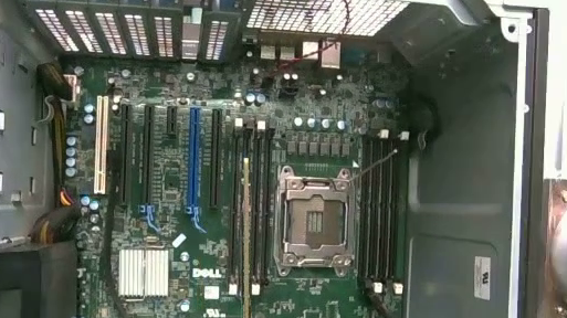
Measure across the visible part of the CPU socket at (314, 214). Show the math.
Real span ~ 8.4 cm
Opposite edges: (312, 267), (316, 178)
Span in the image = sqrt((316 - 312)**2 + (267 - 178)**2) = 89 px
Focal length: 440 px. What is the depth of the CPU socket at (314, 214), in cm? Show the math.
Depth = focal length * real span / span in the image = 440 * 8.4 / 89 = 41.5 cm
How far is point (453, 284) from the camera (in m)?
0.349
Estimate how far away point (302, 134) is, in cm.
41.0
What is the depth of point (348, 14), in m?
0.317
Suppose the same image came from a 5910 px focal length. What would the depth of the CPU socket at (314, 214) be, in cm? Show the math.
Depth = focal length * real span / span in the image = 5910 * 8.4 / 89 = 557.8 cm
